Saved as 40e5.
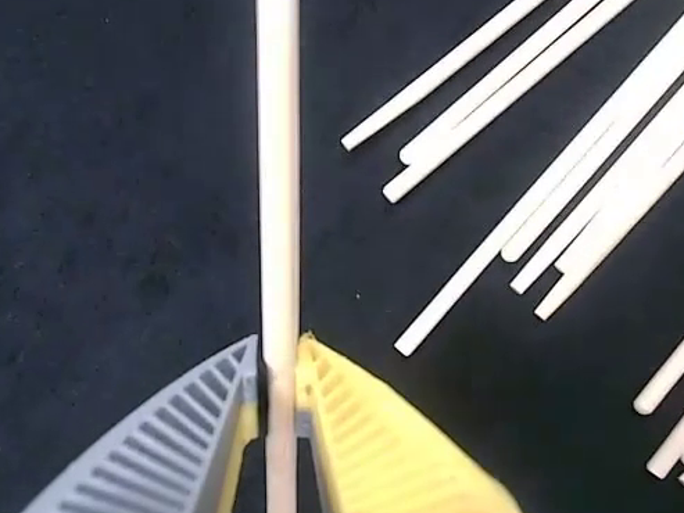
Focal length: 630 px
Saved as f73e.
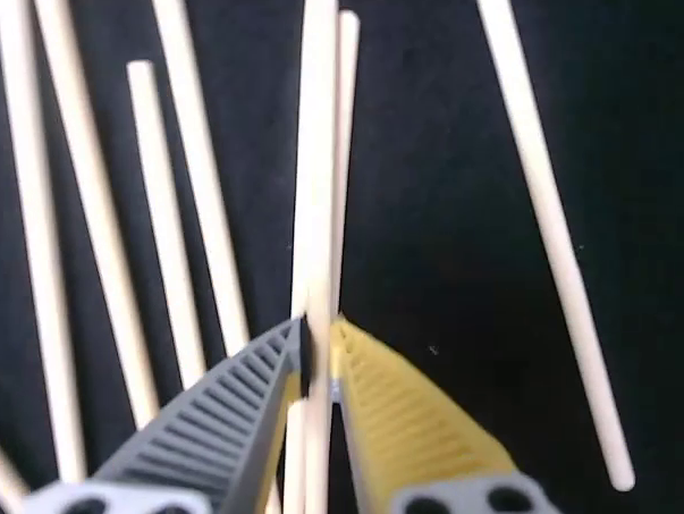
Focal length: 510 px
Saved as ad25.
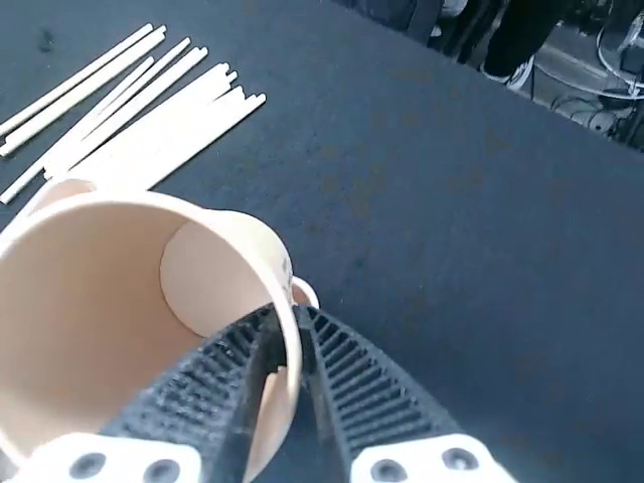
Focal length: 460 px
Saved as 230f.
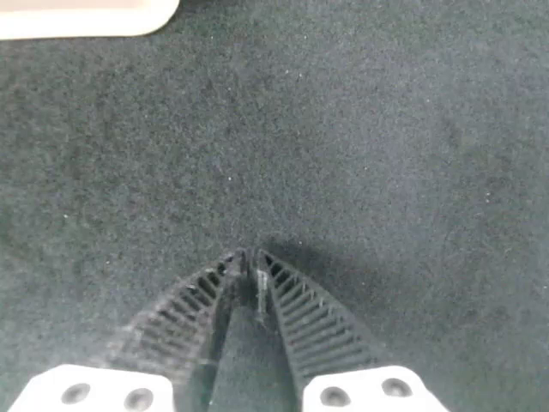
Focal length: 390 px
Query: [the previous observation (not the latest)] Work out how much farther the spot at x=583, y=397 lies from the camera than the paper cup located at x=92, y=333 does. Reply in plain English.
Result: From the viewpoint, the spot at x=583, y=397 is farther than the paper cup located at x=92, y=333 by approximately 0.180 meters.
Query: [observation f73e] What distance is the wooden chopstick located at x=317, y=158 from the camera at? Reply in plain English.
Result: The wooden chopstick located at x=317, y=158 sits 0.121 meters from the camera.
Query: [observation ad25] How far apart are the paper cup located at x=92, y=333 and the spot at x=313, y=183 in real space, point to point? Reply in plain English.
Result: The vector from the paper cup located at x=92, y=333 to the spot at x=313, y=183 has a length of 0.260 meters.
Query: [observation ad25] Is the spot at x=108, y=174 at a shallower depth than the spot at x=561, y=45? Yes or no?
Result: yes
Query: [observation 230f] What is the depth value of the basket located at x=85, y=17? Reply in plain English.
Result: Seen from the camera, the basket located at x=85, y=17 lies at a depth of 0.122 meters.
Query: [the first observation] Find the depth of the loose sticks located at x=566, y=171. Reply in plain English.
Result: The loose sticks located at x=566, y=171 sits 0.199 meters from the camera.
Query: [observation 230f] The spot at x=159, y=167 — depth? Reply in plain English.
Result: The range from the camera to the spot at x=159, y=167 is 0.128 meters.
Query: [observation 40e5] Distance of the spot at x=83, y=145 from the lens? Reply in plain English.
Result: The depth of the spot at x=83, y=145 is 0.199 meters.
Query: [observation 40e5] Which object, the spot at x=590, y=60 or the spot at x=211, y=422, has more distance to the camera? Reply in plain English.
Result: Of the spot at x=590, y=60 and the spot at x=211, y=422, the one with the larger depth is the spot at x=590, y=60.
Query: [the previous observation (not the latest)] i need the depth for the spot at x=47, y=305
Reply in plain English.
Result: From where the picture was taken, the spot at x=47, y=305 is about 0.144 meters away.
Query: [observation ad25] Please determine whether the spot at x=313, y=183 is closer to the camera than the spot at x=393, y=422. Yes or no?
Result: no
